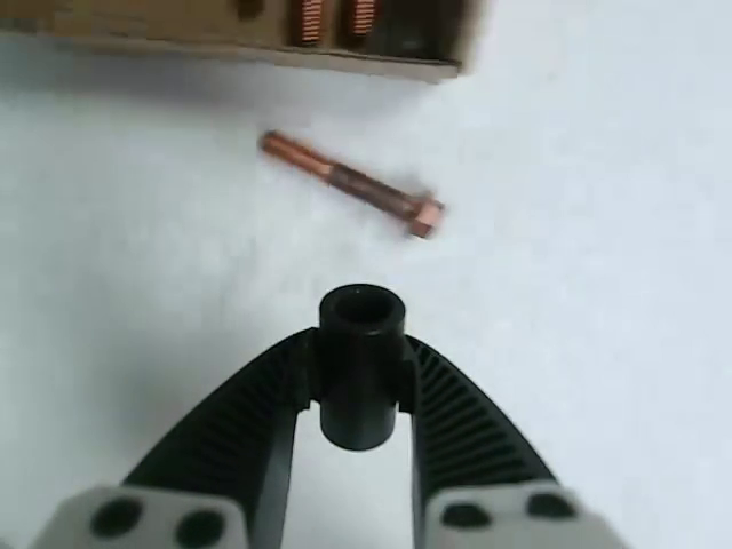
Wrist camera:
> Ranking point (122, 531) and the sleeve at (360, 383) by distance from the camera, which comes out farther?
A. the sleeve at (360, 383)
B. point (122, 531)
A. the sleeve at (360, 383)
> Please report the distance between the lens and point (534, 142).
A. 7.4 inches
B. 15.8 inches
A. 7.4 inches
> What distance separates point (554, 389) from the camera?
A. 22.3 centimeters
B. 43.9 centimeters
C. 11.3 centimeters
A. 22.3 centimeters
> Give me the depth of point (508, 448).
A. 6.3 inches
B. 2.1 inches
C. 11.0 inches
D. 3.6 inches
D. 3.6 inches
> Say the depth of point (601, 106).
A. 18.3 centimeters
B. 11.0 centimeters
A. 18.3 centimeters
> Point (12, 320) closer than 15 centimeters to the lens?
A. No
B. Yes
A. No
